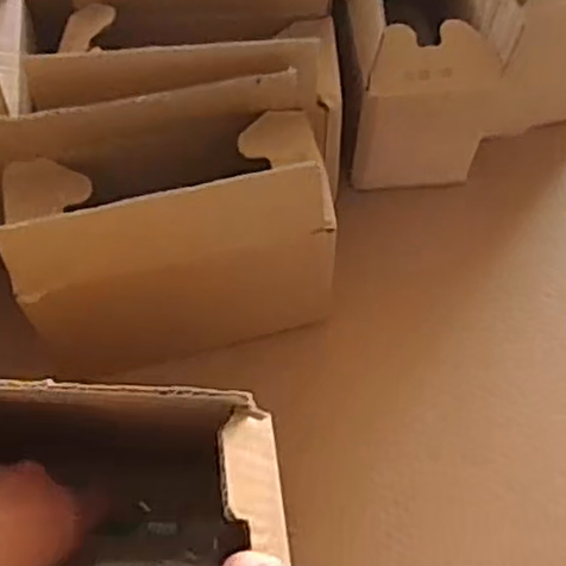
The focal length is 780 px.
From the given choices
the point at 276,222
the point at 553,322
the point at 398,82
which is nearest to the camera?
the point at 276,222

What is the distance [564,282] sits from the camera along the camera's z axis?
614mm

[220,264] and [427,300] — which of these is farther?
[427,300]

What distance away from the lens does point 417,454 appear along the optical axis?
56.8 centimetres

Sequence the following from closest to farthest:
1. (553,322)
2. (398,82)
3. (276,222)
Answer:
(276,222) → (398,82) → (553,322)

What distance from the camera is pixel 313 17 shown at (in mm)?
556

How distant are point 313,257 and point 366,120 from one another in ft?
0.400

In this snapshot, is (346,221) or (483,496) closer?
(483,496)

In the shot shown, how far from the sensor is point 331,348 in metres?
0.598

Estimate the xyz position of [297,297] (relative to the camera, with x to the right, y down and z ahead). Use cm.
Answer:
(1.1, 0.9, 56.0)

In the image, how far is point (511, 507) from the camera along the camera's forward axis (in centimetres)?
54.4

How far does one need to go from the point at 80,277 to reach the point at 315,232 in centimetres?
14.8

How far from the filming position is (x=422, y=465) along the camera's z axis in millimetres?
565

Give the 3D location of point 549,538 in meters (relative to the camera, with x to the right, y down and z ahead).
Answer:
(0.175, 0.164, 0.530)

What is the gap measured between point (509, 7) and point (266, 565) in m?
0.403

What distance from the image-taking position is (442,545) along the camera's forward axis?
53.8 centimetres

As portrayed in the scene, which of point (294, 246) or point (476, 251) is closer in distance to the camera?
point (294, 246)

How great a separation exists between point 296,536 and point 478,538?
120 millimetres

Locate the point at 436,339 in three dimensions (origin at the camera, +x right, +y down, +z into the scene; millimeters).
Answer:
(118, 41, 600)

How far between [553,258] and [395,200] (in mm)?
134

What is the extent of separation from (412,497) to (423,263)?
176 mm

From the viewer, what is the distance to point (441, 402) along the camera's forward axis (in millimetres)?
582

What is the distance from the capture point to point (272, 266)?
1.729 ft
